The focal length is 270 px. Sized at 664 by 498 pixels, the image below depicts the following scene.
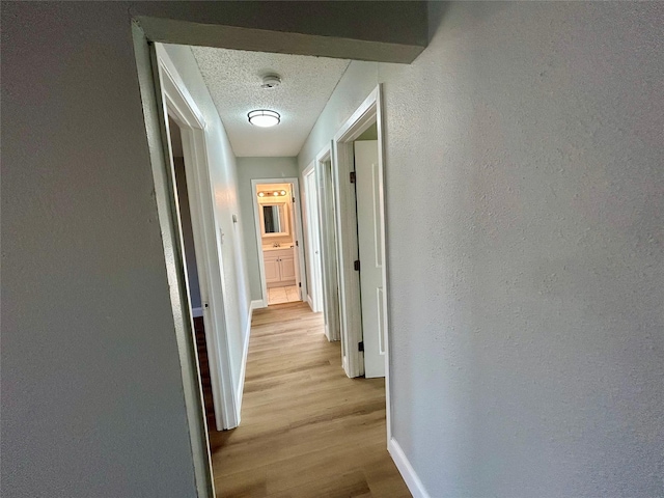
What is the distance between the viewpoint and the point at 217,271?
1657 mm

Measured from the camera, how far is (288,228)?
18.2 ft

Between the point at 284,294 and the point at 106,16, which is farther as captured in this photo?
the point at 284,294

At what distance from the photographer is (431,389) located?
1130 mm

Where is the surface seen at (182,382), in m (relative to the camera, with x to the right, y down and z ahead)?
(-0.47, 0.41, 0.83)

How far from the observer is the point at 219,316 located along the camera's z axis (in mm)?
1683

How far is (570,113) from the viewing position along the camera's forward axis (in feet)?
1.76

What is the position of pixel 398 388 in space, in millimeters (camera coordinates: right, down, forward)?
(358, 747, 1428)

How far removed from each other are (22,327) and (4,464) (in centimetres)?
41

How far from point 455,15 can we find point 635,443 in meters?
1.12

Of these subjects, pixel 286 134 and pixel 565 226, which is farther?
pixel 286 134

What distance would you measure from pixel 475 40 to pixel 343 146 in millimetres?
1319

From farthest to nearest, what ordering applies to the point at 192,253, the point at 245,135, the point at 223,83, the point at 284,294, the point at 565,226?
the point at 284,294 > the point at 192,253 > the point at 245,135 > the point at 223,83 > the point at 565,226

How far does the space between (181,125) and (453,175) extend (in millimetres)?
1415

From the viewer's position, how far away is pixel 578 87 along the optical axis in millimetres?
518

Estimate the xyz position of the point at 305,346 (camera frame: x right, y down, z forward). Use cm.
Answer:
(-29, 106, 290)

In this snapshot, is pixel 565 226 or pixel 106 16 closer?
pixel 565 226

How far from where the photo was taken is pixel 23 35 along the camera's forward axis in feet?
2.10

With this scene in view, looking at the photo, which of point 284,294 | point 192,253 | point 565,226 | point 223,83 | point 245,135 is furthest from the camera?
point 284,294

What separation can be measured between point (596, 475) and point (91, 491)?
1.33 metres

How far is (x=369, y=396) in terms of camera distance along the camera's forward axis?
2078 mm

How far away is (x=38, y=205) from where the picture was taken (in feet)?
2.25

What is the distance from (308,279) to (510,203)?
3701 mm
